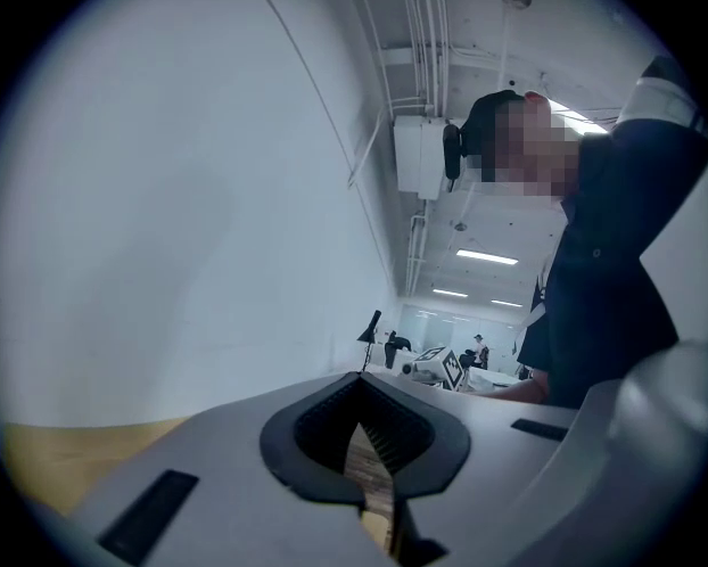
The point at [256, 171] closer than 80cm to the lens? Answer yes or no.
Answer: yes
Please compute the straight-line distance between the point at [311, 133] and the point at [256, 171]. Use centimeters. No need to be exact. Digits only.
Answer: 39
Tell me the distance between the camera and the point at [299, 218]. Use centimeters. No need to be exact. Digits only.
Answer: 74
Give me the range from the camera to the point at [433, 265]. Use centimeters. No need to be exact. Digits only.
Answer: 527
